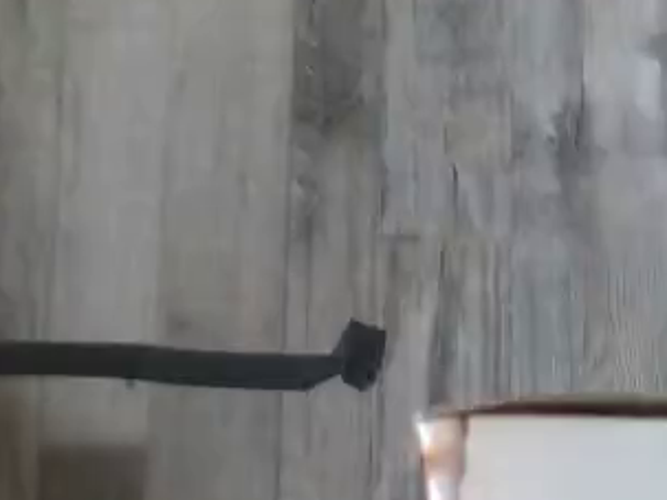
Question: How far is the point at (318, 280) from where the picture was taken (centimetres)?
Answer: 68.5 cm

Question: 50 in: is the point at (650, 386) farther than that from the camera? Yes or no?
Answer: No

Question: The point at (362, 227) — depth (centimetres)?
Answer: 69.0 cm

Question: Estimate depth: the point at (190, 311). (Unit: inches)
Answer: 27.1 in

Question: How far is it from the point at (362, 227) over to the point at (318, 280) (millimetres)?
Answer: 36 mm

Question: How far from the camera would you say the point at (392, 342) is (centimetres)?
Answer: 67.1 cm

